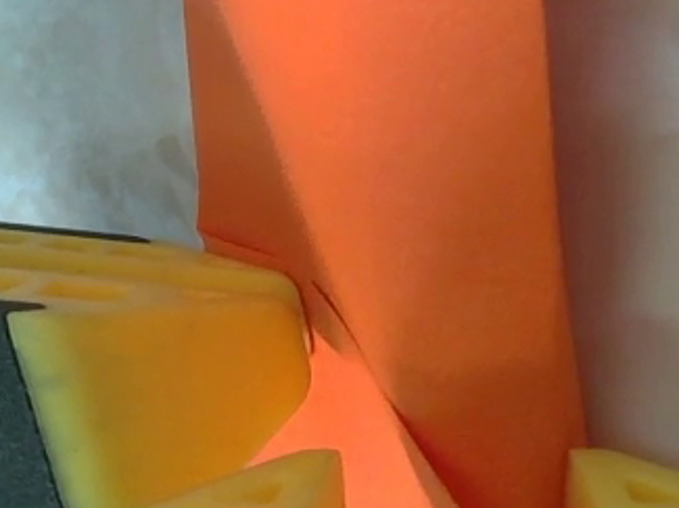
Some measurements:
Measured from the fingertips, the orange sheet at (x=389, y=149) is 39 mm away.
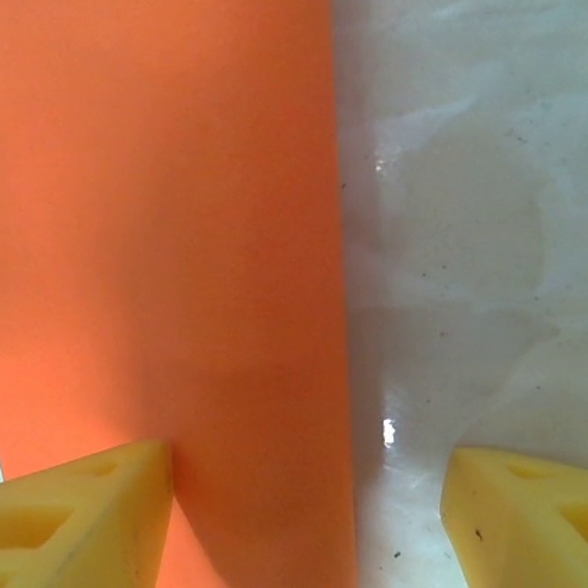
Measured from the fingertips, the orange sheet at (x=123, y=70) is 73 mm away.
